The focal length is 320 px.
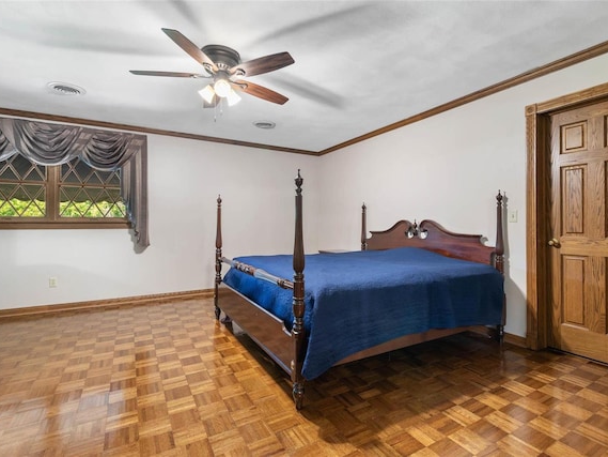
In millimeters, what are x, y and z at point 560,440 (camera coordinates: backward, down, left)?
(-1489, 1007, -1223)

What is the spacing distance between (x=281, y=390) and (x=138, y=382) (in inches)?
37.3

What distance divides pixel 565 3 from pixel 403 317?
2079 millimetres

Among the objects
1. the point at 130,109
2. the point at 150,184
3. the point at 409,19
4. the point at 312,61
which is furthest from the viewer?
the point at 150,184

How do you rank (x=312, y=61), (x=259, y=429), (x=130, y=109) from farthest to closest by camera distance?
(x=130, y=109) → (x=312, y=61) → (x=259, y=429)

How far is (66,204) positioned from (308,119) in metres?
3.06

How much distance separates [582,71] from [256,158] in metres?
3.85

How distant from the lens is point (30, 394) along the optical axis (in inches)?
77.4

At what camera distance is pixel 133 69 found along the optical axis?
8.50 ft

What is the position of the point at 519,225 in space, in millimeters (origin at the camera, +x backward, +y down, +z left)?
(-2677, -27, -1847)

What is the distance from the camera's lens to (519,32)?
205cm

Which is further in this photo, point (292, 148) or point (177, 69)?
point (292, 148)

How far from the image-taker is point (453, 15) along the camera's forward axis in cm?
189

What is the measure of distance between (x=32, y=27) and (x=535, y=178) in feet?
12.3

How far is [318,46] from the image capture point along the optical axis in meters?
2.23

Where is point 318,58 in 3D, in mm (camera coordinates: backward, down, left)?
(-2393, -1281, -116)

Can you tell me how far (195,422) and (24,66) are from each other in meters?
2.96

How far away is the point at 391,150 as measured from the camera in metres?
4.01

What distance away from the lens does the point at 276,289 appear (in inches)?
87.8

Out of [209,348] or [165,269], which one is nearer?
[209,348]

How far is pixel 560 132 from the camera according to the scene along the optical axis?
8.27ft

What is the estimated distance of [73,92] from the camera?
304cm
